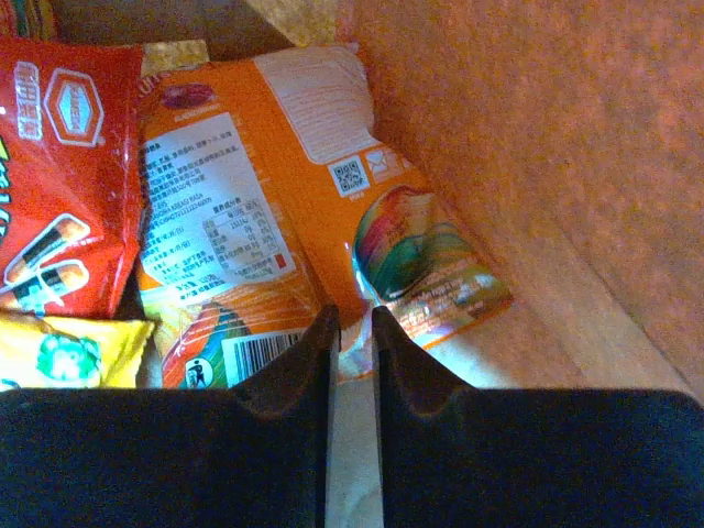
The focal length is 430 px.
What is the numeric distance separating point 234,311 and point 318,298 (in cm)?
2.9

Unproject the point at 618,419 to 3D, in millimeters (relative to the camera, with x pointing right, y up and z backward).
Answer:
(20, -12, -33)

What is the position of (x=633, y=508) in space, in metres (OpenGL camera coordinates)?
(0.019, -0.016, -0.029)

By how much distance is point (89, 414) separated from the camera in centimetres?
3.4

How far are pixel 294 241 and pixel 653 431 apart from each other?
13.3 cm

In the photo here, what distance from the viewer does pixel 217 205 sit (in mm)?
152

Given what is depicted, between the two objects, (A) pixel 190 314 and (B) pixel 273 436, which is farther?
(A) pixel 190 314

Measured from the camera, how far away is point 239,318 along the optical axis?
5.88 inches

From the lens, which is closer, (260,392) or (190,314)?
(260,392)

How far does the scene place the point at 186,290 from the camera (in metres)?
0.152

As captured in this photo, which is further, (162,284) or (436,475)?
(162,284)

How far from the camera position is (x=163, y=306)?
152 mm

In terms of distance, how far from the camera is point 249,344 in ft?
0.482

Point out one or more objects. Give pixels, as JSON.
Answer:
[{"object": "orange snack packet", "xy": [275, 198]}, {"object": "red packet", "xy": [55, 187]}]

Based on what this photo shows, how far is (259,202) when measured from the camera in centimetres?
15.4

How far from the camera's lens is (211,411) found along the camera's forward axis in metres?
0.034
